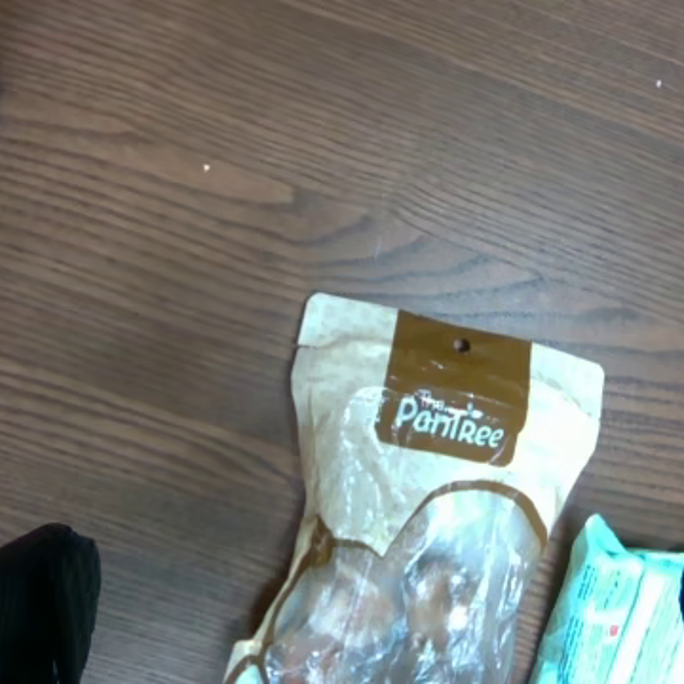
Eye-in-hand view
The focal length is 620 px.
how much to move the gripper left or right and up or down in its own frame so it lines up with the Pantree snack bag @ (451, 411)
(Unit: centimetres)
It's 3.1 centimetres to the right and 8.0 centimetres down.
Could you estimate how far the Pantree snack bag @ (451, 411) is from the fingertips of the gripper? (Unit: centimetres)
I'd put it at 19.0 centimetres.
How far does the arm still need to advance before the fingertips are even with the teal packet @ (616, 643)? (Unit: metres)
Looks like 0.126 metres.
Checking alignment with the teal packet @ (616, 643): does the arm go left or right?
The teal packet @ (616, 643)? right.
